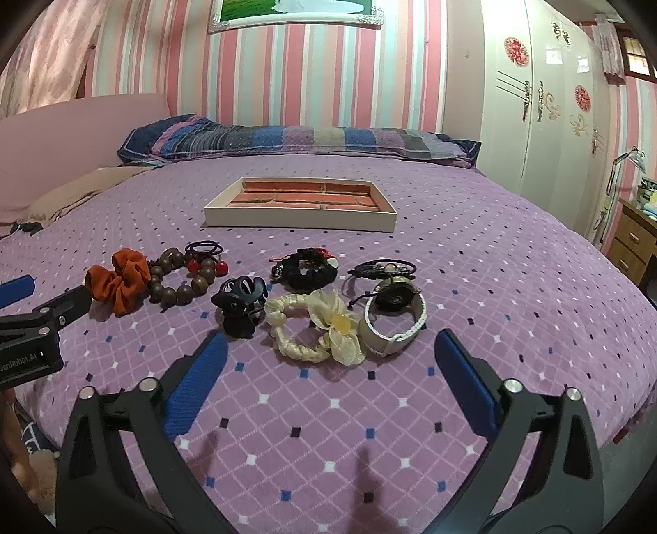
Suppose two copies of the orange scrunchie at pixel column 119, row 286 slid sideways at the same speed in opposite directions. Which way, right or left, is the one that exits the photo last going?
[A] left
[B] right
[B] right
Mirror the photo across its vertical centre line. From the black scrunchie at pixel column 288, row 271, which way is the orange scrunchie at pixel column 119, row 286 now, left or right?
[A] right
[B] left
[A] right
